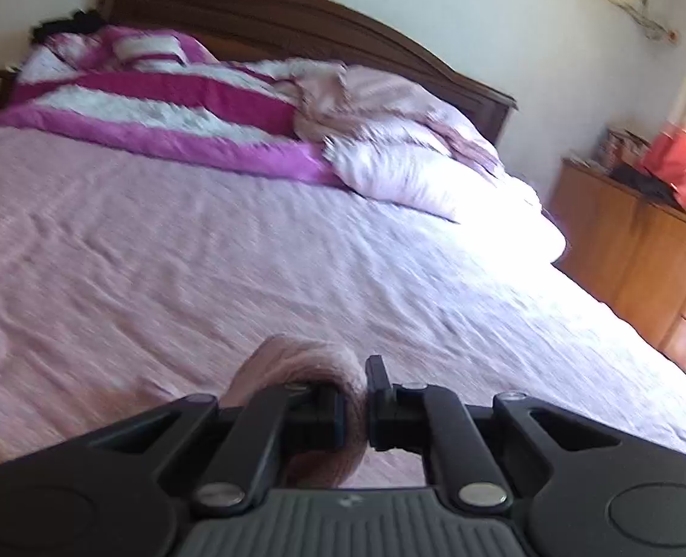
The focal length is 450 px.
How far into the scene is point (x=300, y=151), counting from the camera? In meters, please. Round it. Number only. 1.2
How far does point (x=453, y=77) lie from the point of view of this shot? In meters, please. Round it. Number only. 2.0
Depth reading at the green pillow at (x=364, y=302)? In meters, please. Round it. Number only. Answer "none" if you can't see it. none
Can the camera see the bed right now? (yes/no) Yes.
